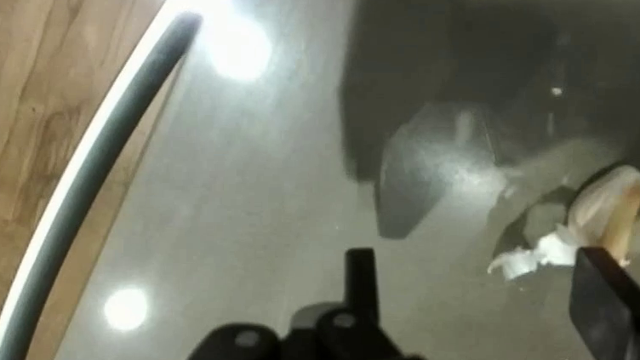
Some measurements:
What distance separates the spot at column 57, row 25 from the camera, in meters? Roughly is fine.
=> Around 1.18 m.
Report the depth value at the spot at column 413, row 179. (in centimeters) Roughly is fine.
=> The camera is 18 cm from the spot at column 413, row 179.
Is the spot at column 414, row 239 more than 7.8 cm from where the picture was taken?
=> yes
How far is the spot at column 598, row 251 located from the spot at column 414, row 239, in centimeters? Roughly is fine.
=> Close to 5 cm.
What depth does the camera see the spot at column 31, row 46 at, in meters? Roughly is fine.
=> Estimated at 1.20 m.
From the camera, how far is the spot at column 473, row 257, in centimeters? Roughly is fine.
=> 19 cm, roughly.
